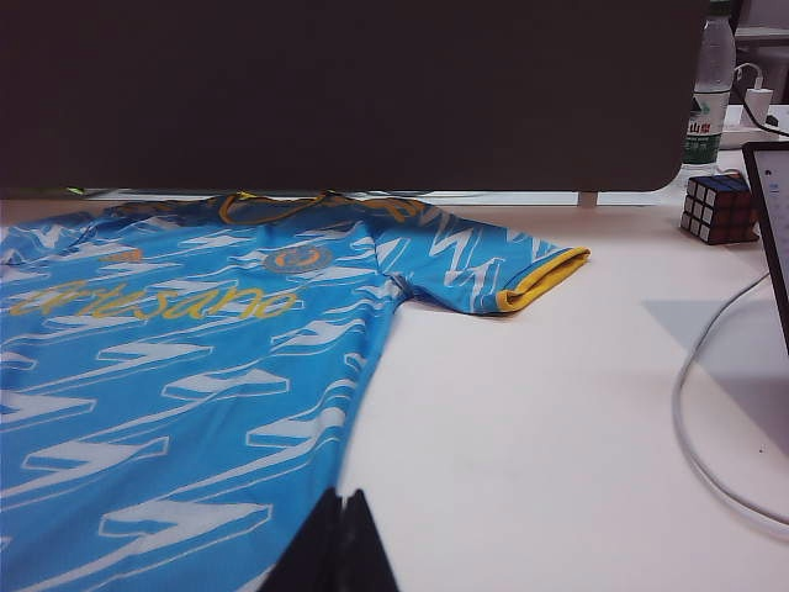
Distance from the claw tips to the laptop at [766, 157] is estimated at 0.408 metres.
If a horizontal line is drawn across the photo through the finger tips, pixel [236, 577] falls below it.
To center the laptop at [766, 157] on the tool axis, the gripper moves 0.251 metres to the right and 0.039 metres down.
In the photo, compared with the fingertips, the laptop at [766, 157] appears higher.
